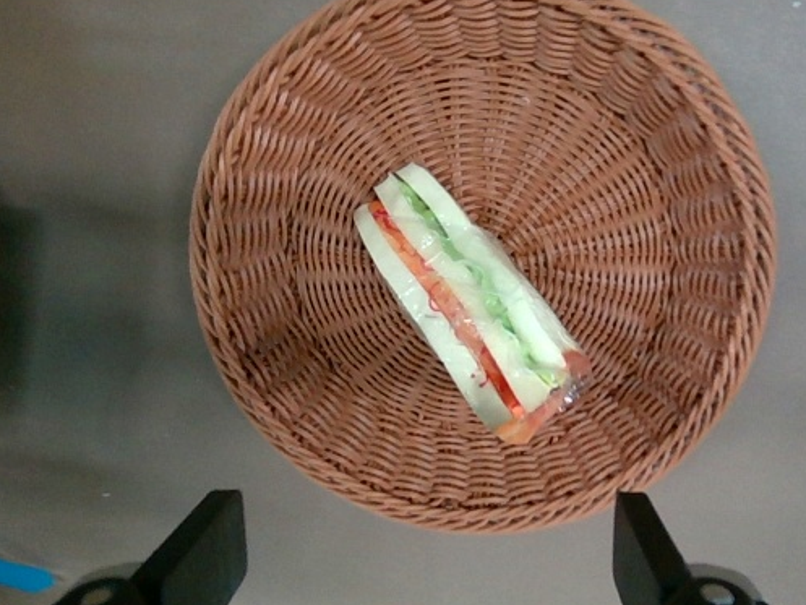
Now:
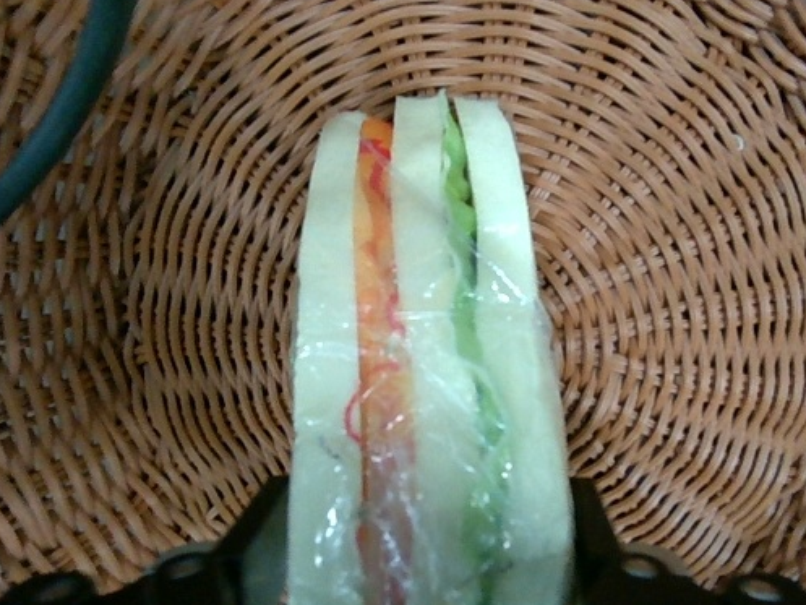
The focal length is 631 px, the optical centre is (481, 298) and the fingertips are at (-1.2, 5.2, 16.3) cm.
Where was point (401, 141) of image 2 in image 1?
[386, 203]
